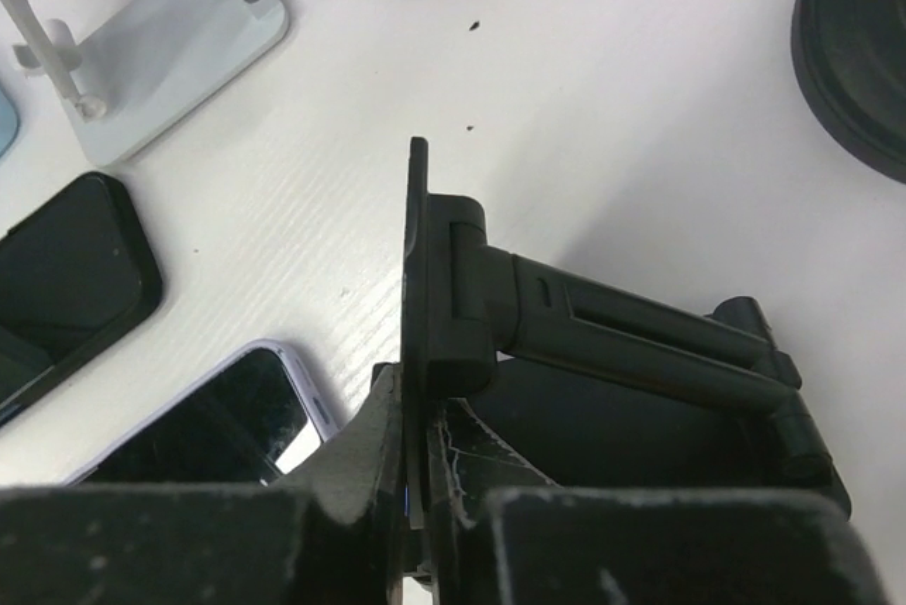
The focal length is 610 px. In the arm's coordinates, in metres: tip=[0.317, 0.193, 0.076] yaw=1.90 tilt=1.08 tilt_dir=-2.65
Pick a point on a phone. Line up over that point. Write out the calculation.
Phone: pixel (59, 289)
Going straight down, the gripper lands at: (478, 387)
Gap right in the image: about -0.185 m
Gap up in the image: about 0.045 m
Image right, in the arm's axes = (cos(yaw), sin(yaw)) = (cos(1.90), sin(1.90)) = (-0.323, 0.946)
Image up, in the arm's axes = (-sin(yaw), cos(yaw)) = (-0.946, -0.323)
Move = gap right * image right + gap up * image up = -0.185 * (-0.323, 0.946) + 0.045 * (-0.946, -0.323) = (0.017, -0.190) m
New position = tip + move = (0.317, 0.193) + (0.017, -0.190) = (0.334, 0.003) m
Length of the move = sqrt(0.017^2 + (-0.190)^2) = 0.191 m
Lined up already (within 0.02 m)? 0.191 >= 0.02, so no
